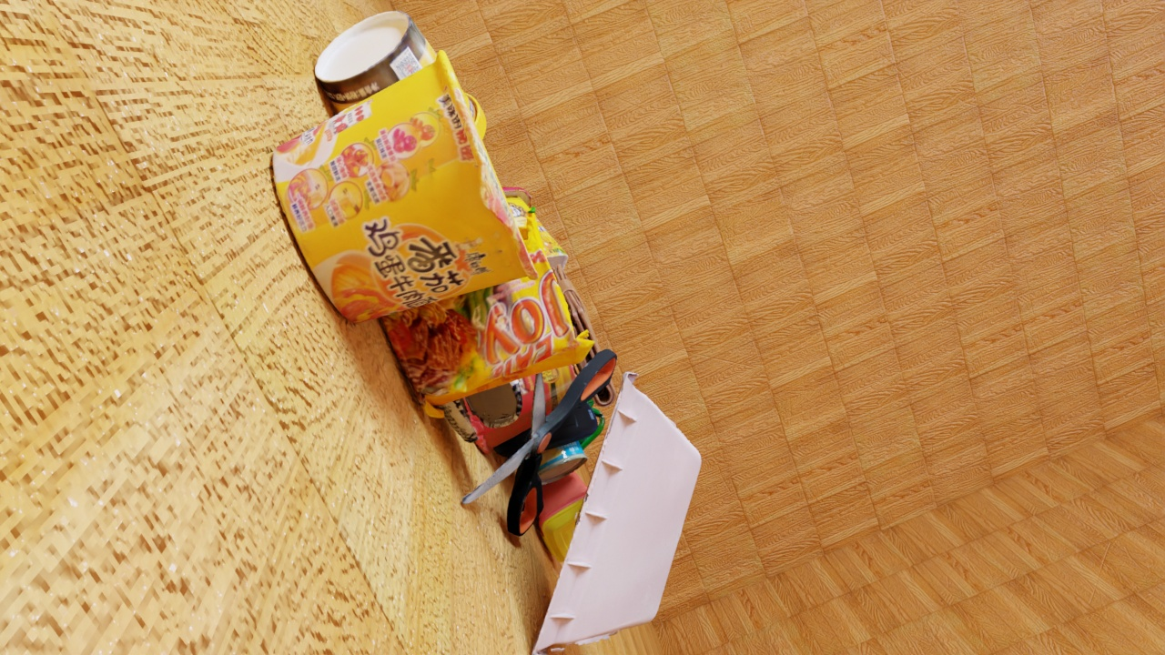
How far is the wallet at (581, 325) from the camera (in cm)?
82.6
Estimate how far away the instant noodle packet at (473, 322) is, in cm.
56.1
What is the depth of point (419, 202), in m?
0.42
